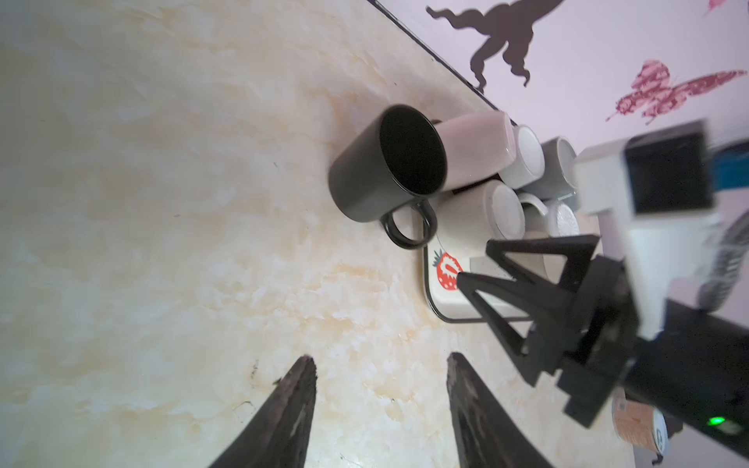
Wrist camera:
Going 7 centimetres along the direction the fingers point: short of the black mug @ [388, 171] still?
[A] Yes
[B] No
[A] Yes
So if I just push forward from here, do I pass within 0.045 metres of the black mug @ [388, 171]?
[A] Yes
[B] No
[A] Yes
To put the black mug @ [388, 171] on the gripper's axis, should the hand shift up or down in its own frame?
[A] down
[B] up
[B] up
